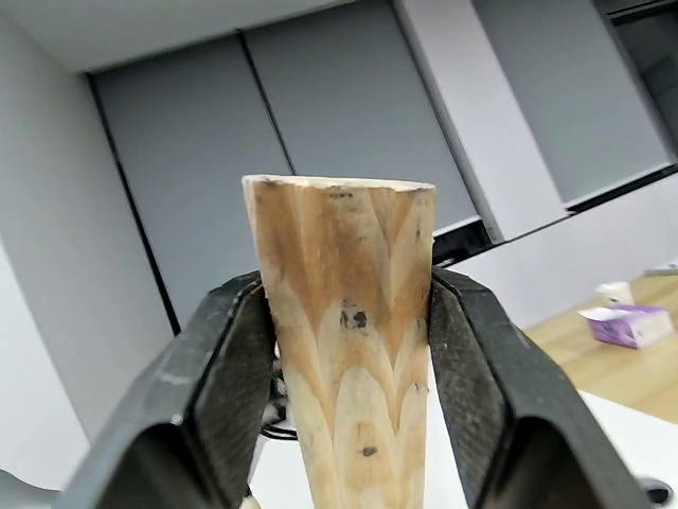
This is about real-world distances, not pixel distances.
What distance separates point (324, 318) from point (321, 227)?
23 mm

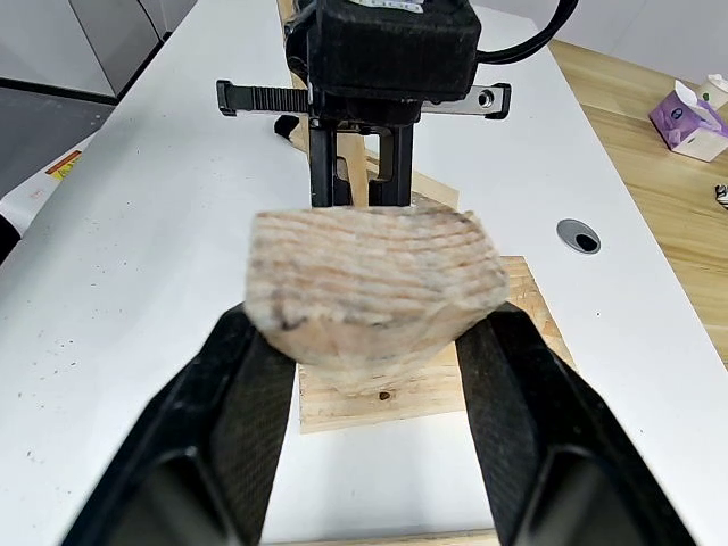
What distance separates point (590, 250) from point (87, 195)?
526 mm

